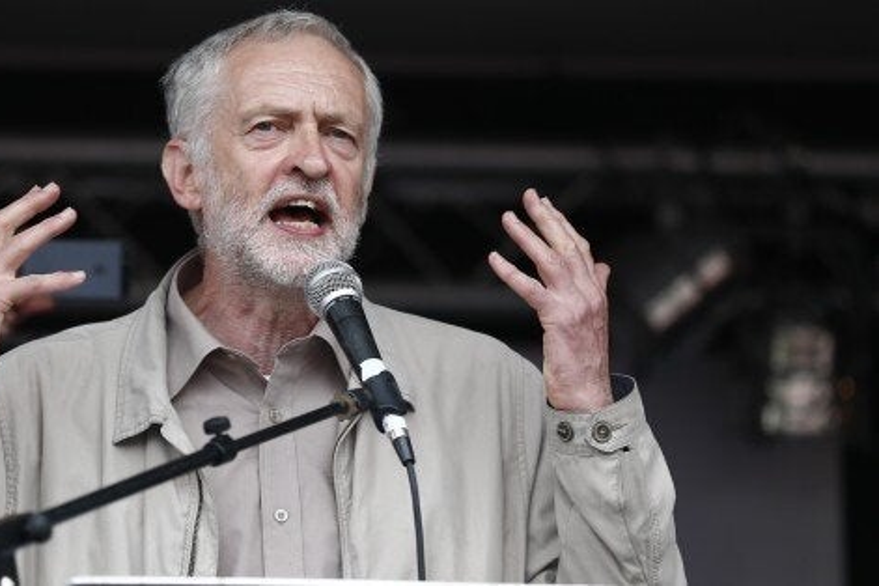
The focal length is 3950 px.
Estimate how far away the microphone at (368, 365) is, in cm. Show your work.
Edges: (316, 266), (414, 463)
Real span parallel to the image plane ≈ 27.8 cm
Apparent span = √((414 - 316)² + (463 - 266)²) = 220 px
Depth = focal length × real span / apparent span = 3950 × 27.8 / 220 = 499.1 cm
